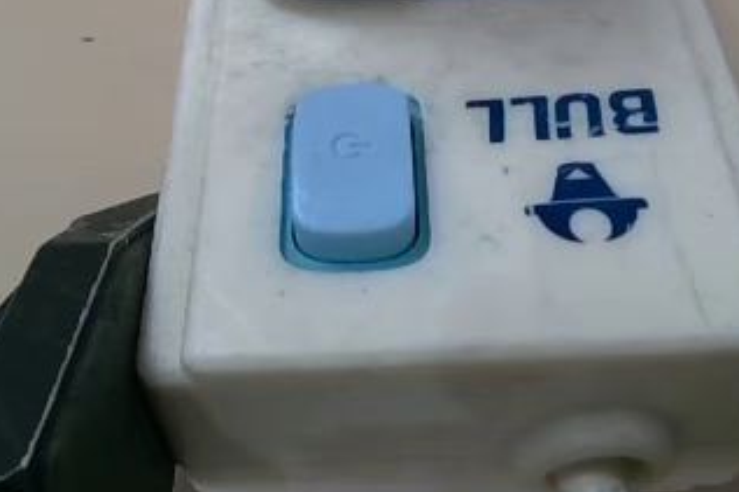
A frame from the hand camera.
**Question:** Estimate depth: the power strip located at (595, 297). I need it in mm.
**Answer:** 74 millimeters

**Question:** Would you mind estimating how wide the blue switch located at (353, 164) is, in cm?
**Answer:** 1.1 centimeters

